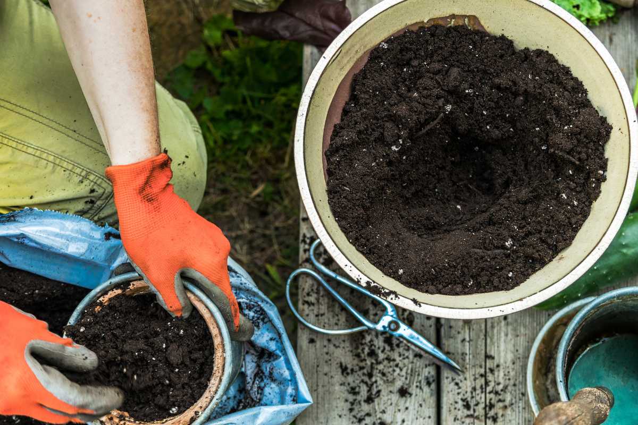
| camera depth of the blue garden scissors | 0.796 m |
| the blue garden scissors near (x=380, y=325)–the scissors handle loop near (x=303, y=320) distance | 0.080 m |
| estimated 3D distance, the spot at pixel (x=551, y=178) to the orange gardening glove near (x=172, y=241) | 0.333 m |
| camera-to-scissors handle loop near (x=303, y=320) distance | 0.823 m |
| viewer distance to the orange gardening glove near (x=172, y=241) | 0.686 m |
| depth at the spot at pixel (x=505, y=187) | 0.748 m |
| the spot at pixel (x=47, y=147) to the spot at pixel (x=398, y=349) dist | 0.395 m |
| farther from viewpoint the spot at pixel (x=551, y=178) vs the spot at pixel (x=398, y=349) | the spot at pixel (x=398, y=349) |
